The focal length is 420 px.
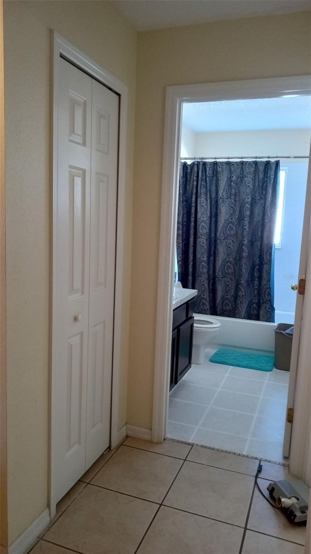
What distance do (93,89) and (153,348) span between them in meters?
1.52

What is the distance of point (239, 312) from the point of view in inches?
187

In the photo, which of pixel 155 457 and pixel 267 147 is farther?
pixel 267 147

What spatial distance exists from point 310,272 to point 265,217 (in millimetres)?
2508

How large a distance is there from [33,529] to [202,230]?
3.62 metres

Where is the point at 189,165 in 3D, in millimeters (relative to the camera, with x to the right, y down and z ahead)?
(403, -1307, 4898)

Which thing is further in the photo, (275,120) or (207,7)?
(275,120)

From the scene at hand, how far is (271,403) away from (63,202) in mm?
2418

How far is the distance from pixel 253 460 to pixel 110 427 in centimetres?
89

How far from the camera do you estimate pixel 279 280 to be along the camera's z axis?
4.96 metres

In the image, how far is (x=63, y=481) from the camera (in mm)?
2049

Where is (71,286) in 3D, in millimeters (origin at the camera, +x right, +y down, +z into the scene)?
(-401, 45, 1988)

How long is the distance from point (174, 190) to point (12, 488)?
1.73 m

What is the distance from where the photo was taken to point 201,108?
397 centimetres

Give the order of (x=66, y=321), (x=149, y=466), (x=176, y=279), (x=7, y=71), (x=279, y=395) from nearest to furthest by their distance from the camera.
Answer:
(x=7, y=71), (x=66, y=321), (x=149, y=466), (x=279, y=395), (x=176, y=279)

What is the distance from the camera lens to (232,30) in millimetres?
2277

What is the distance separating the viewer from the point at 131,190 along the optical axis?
255cm

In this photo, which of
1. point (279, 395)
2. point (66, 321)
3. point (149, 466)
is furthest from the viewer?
point (279, 395)

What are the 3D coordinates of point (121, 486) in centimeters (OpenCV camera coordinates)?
(-18, 111, 221)

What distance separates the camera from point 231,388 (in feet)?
11.9

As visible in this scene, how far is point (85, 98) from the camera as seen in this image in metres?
1.98

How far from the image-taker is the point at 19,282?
159cm

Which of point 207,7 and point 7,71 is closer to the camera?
point 7,71
